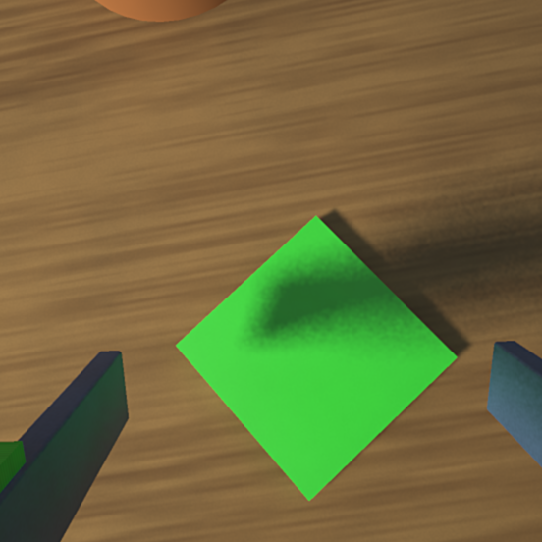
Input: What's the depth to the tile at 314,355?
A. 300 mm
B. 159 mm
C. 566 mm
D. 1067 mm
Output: B
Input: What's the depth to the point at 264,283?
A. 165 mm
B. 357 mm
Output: A
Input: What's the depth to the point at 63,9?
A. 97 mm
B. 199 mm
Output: B
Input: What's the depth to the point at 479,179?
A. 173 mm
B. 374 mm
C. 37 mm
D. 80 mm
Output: A
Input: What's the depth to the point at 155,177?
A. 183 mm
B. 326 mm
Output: A
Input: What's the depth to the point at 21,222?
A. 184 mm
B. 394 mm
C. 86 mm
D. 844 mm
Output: A
